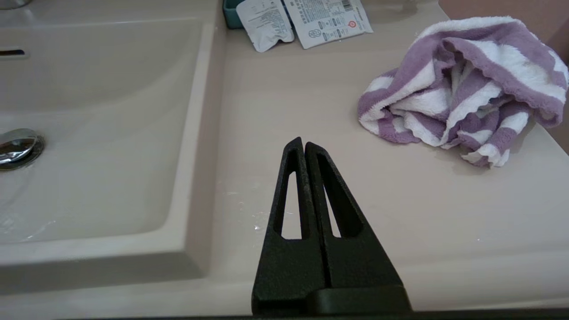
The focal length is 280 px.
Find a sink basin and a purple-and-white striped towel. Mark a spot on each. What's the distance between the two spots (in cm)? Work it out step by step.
Sink basin: pixel (109, 80), depth: about 40.3 cm
Purple-and-white striped towel: pixel (478, 77), depth: about 27.0 cm
Offset across the image: about 44.7 cm
Depth offset = 40.3 - 27.0 = 13.3 cm
Total distance = sqrt(offset across the image^2 + depth offset^2) = sqrt(44.7^2 + 13.3^2) = 46.6 cm
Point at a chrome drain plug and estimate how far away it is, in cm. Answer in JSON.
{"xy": [22, 143], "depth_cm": 37.2}
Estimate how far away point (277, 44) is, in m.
0.41
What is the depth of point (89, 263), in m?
0.19
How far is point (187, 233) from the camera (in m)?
0.20
